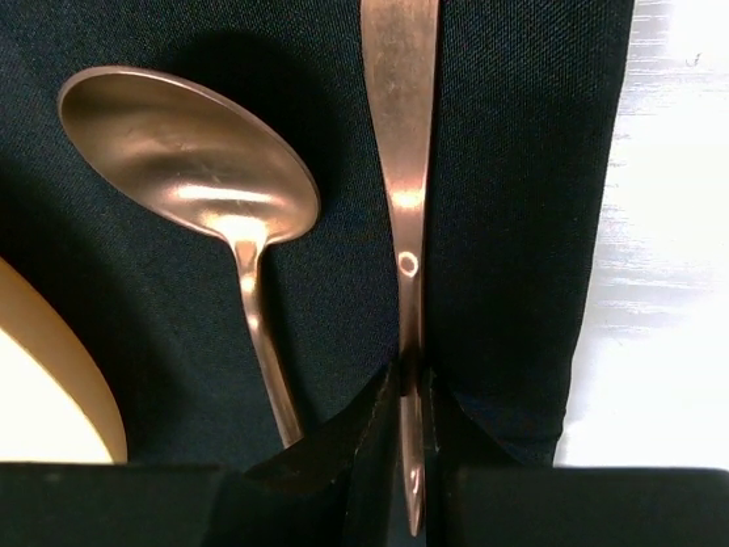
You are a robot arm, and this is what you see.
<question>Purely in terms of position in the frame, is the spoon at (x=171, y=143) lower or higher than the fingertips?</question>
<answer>higher</answer>
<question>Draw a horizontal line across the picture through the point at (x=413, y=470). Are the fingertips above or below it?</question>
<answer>above</answer>
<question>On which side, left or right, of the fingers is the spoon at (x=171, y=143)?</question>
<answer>left</answer>
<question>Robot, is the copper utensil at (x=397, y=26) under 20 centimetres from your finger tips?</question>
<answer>yes</answer>
